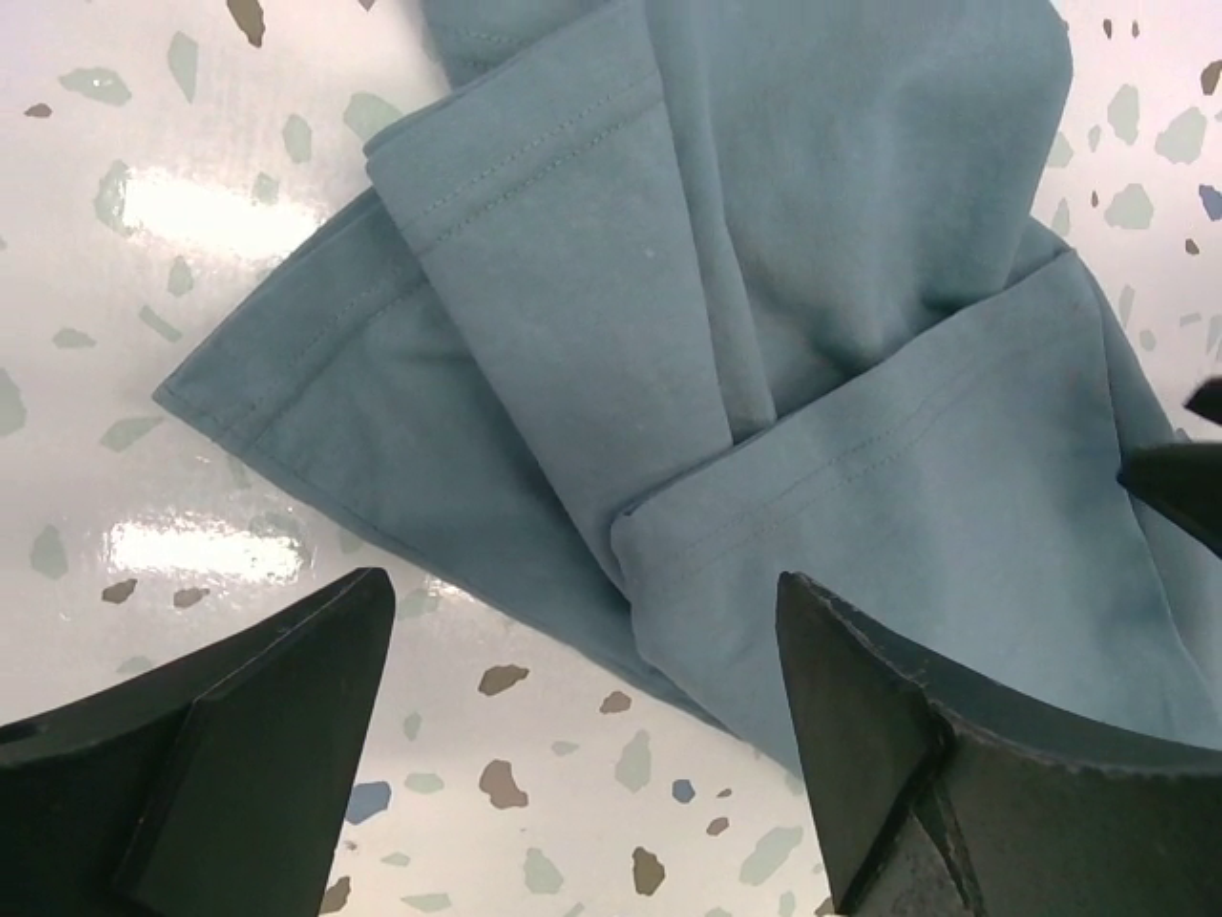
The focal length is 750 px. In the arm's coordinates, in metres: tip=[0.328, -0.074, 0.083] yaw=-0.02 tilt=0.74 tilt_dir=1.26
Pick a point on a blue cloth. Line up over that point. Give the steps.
Blue cloth: at (694, 310)
Going straight down, the gripper lands at: (530, 517)
Gap right in the picture ≈ 0.040 m
Gap up in the picture ≈ 0.058 m
Picture right, in the arm's axes = (cos(yaw), sin(yaw)) = (cos(-0.02), sin(-0.02)) = (1.000, -0.020)
Picture up, in the arm's axes = (-sin(yaw), cos(yaw)) = (0.020, 1.000)
Move = gap right · picture right + gap up · picture up = 0.040 · (1.000, -0.020) + 0.058 · (0.020, 1.000) = (0.041, 0.057) m
Goal = tip + move = (0.328, -0.074) + (0.041, 0.057) = (0.369, -0.017) m
Distance to move = √(0.041² + 0.057²) = 0.070 m
Already lined up (within 0.02 m)? 0.070 ≥ 0.02, so no
